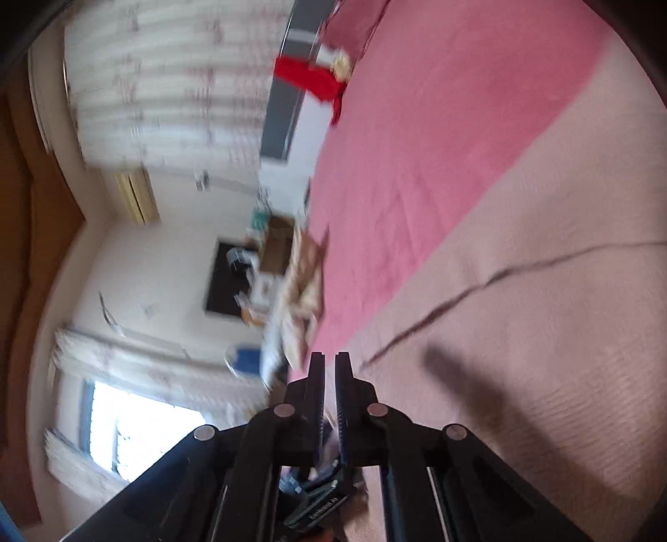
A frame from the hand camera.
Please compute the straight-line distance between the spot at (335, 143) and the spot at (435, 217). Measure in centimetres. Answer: The vector from the spot at (335, 143) to the spot at (435, 217) has a length of 87.3 centimetres.
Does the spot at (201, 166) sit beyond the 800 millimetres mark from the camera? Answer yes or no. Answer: yes
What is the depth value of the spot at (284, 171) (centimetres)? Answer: The distance from the camera to the spot at (284, 171) is 172.4 centimetres.
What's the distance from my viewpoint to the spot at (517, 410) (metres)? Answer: Looking through the camera, the spot at (517, 410) is about 0.092 metres away.
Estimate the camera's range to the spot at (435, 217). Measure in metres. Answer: Measured from the camera, the spot at (435, 217) is 0.205 metres away.
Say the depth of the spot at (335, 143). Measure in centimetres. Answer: The spot at (335, 143) lies at roughly 90.1 centimetres from the camera.
